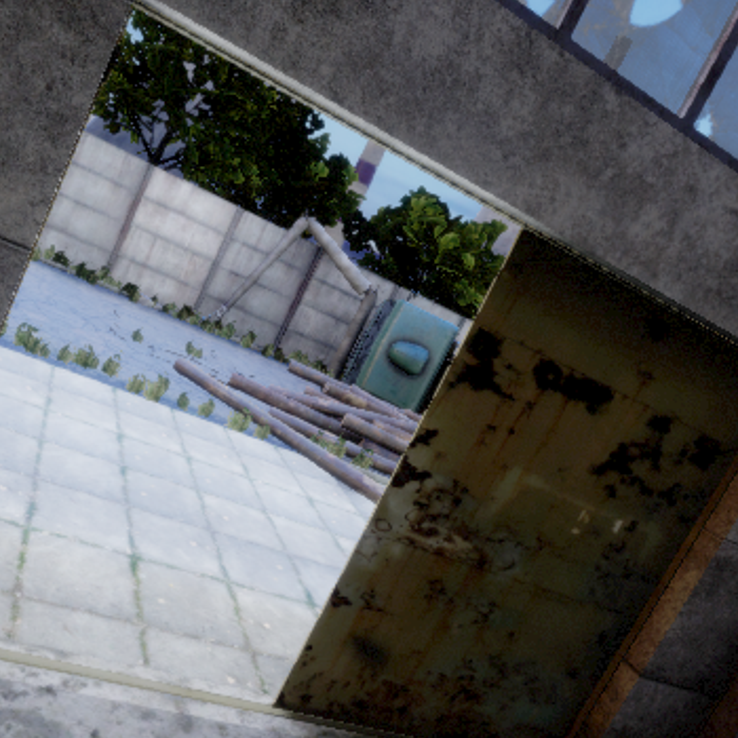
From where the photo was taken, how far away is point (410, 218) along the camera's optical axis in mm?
26315

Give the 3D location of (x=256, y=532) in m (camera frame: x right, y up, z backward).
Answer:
(-1.40, -1.96, -8.04)

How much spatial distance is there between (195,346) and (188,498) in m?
9.18

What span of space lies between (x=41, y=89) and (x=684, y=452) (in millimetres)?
5254

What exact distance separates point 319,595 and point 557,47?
566 cm

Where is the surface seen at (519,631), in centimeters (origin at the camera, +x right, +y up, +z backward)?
(115, -210, -570)

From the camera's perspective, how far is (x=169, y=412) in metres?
10.7

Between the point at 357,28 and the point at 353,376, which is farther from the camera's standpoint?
the point at 353,376

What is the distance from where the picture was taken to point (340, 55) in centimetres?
360

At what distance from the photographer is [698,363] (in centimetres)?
555

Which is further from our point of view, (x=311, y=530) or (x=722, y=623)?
(x=311, y=530)

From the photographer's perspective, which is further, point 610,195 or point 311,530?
point 311,530

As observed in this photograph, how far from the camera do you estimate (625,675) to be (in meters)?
6.15

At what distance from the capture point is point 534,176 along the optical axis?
427 centimetres

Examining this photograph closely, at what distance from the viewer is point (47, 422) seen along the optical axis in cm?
789

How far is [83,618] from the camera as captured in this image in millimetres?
4925

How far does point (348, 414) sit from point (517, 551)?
9.05 metres

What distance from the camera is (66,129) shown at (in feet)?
10.4

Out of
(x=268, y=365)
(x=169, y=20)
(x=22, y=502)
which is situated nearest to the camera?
(x=169, y=20)

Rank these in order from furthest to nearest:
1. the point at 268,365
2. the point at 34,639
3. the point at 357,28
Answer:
1. the point at 268,365
2. the point at 34,639
3. the point at 357,28

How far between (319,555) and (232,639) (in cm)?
268

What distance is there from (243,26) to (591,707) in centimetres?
599

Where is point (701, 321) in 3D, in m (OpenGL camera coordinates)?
(2.36, 0.35, -5.33)
